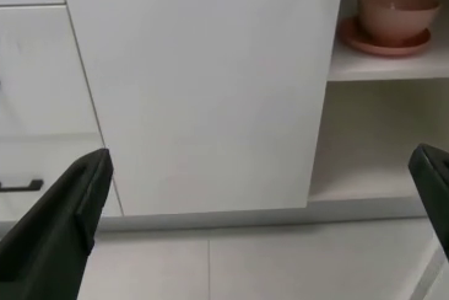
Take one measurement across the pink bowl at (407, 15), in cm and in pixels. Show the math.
Physical span ≈ 13.2 cm
Endpoints: (358, 15), (436, 15)
Apparent span = 436 − 358 = 78 px
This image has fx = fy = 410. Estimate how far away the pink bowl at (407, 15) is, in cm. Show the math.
Distance = focal length × physical span ÷ apparent span = 410 × 13.2 ÷ 78 = 69.4 cm
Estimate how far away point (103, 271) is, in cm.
87.0
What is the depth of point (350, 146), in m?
0.978
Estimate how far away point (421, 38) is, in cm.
74.1
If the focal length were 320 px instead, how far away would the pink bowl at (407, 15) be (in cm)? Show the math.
Distance = focal length × physical span ÷ apparent span = 320 × 13.2 ÷ 78 = 54.2 cm
